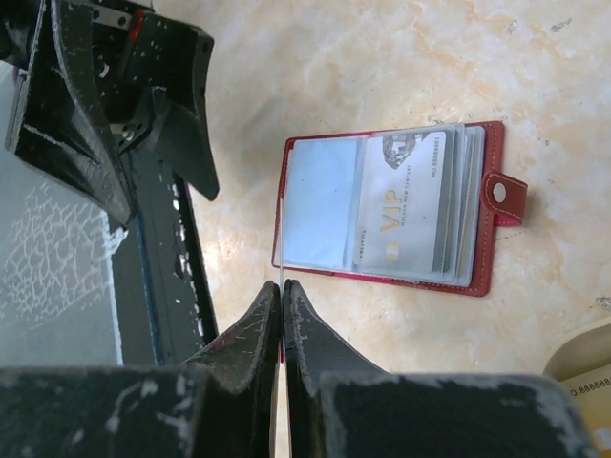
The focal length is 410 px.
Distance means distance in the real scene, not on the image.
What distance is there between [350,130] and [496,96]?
99mm

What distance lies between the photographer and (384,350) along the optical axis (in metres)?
0.267

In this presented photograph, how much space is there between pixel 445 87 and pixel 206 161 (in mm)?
176

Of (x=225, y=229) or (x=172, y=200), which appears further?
(x=172, y=200)

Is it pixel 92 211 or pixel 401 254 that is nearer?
pixel 401 254

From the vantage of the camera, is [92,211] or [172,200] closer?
[172,200]

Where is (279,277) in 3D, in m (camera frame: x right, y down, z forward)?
(-0.021, 0.038, 0.324)

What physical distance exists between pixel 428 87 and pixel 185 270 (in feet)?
0.852

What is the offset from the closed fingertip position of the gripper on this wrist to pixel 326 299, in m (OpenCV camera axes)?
(0.023, 0.029, 0.148)

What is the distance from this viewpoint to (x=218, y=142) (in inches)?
15.30

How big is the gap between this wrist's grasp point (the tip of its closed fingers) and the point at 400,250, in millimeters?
126

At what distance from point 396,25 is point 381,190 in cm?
12.5

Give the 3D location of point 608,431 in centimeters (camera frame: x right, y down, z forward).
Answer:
(13.8, 9.2, 18.8)

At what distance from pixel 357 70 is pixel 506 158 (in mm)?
129

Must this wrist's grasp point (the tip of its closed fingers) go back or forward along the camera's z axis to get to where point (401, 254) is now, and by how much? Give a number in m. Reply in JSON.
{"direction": "forward", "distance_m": 0.106}

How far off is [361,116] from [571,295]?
0.175 m

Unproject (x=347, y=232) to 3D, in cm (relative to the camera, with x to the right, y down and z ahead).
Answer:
(2.9, 0.2, 28.3)

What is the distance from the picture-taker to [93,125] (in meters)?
0.225

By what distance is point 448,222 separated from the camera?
241mm

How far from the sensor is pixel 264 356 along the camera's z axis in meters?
0.082

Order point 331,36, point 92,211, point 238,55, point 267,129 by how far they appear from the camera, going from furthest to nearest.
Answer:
point 92,211, point 238,55, point 267,129, point 331,36

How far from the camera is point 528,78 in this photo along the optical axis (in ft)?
0.792

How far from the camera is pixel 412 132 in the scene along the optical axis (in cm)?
26.2

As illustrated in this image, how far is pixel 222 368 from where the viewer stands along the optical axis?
0.241 ft

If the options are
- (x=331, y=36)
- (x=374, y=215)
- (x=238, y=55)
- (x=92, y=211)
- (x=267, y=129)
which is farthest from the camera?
(x=92, y=211)

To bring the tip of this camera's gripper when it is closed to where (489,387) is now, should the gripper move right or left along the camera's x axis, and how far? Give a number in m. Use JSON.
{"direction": "right", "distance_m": 0.023}

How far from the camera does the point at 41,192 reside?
57.7cm
